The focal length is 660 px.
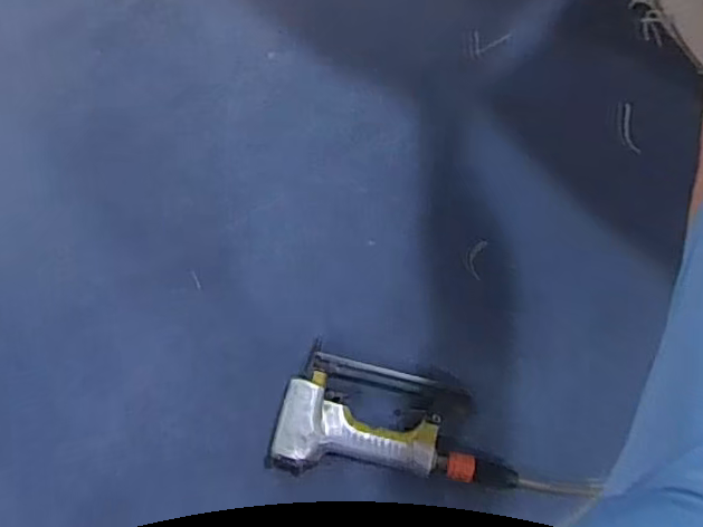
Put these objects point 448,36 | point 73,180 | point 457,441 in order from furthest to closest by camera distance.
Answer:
point 448,36
point 73,180
point 457,441

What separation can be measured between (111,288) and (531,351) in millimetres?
488

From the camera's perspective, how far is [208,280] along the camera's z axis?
0.76m

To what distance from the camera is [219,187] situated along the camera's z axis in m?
0.78

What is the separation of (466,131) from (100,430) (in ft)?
1.78

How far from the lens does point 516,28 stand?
0.84 metres

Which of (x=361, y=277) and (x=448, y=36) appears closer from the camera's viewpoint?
(x=361, y=277)

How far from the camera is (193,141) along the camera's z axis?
0.79 meters

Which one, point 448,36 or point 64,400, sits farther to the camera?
point 448,36

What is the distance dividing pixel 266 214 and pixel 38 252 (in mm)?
275

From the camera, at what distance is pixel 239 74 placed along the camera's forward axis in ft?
2.63

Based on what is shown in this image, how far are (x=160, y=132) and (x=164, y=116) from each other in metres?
0.02

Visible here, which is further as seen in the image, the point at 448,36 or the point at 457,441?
the point at 448,36

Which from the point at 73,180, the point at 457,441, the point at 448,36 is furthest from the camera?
the point at 448,36

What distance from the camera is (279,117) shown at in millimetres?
783

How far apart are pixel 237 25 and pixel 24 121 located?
0.952 ft

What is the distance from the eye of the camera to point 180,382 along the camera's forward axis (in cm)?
75.3

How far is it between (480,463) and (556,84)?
1.530ft

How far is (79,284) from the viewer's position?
77.2cm

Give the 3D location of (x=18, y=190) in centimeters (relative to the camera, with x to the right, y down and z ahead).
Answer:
(-40.1, -8.8, 79.4)

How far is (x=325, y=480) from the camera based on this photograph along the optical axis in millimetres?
726

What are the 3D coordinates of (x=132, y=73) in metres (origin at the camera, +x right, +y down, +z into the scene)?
(-0.273, -0.237, 0.823)

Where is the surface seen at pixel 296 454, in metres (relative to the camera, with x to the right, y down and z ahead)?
(-0.057, 0.200, 0.689)
